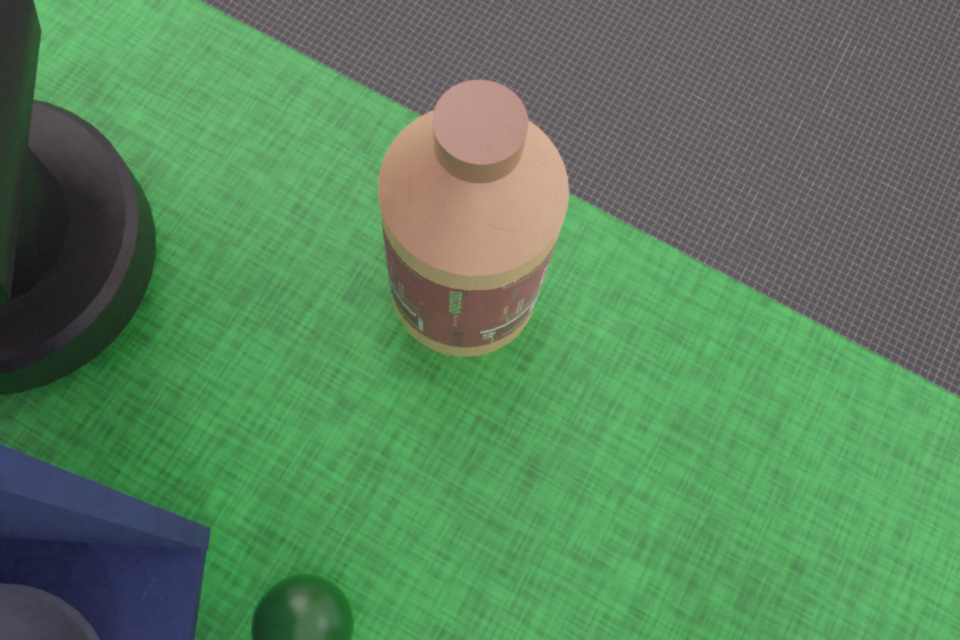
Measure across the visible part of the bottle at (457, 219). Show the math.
True size ≈ 6.6 cm
Edges: (382, 228), (566, 207)
Size in pixels = √((566 − 382)² + (228 − 207)²) = 185 px
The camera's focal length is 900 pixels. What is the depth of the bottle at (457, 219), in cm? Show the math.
Depth = focal length × true size ÷ size in pixels = 900 × 6.6 ÷ 185 = 32.1 cm
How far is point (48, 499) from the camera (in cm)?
22.1
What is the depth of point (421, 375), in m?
0.41
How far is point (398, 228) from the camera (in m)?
0.32
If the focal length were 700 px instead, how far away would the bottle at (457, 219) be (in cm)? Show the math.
Depth = focal length × true size ÷ size in pixels = 700 × 6.6 ÷ 185 = 25.0 cm
